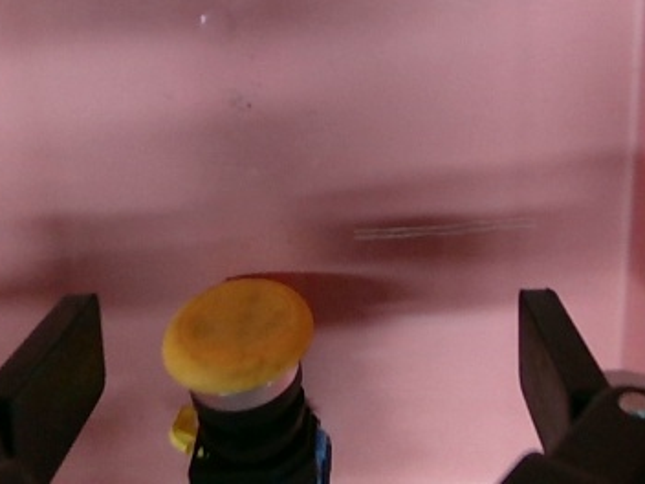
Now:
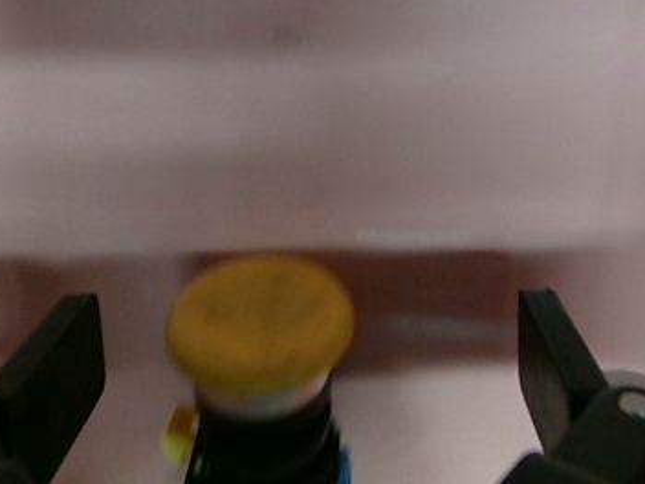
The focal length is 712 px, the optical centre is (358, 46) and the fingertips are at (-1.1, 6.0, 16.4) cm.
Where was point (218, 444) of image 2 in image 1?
[213, 434]
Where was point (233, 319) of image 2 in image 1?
[214, 335]
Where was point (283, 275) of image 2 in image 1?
[253, 295]
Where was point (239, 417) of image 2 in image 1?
[226, 410]
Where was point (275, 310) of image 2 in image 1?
[247, 325]
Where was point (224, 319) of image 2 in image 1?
[207, 335]
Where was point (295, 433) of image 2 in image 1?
[276, 418]
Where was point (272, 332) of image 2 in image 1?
[245, 344]
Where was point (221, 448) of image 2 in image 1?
[215, 438]
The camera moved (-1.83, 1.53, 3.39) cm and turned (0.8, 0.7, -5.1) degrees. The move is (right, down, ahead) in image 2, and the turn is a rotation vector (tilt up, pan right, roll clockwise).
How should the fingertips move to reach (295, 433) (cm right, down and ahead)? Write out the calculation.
Same point in image 1: (276, 418)
Lens distortion: small
Corrected for the turn = (276, 418) rotated by (-0.8, -0.7, 5.1) degrees = (233, 422)
Parallax in x = 233 - 295 = -62 px
Pixels from centre = 233 - 358 = -125 px
Depth = (focal length · move right - pixels from centre · move ahead) / parallax = (712 · (-1.83) - (-125) · 3.39) / (-62) = (-1302.96 - (-423.75)) / (-62) = -879.21 / (-62) = 14.2 cm
Right of the camera = (x - centre x) · depth / focal length = (295 - 358) · 14.2 / 712 = -1.3 cm
Down from the camera = (y - centre y) · depth / focal length = (433 - 46) · 14.2 / 712 = 7.7 cm
From the fingertips = (right, down, depth) - fingertips = (-1.3, 7.7, 14.2) - (-1.1, 6.0, 16.4) = (-0.2, 1.7, -2.2) cm
Is that point where the fingertips would close? maybe
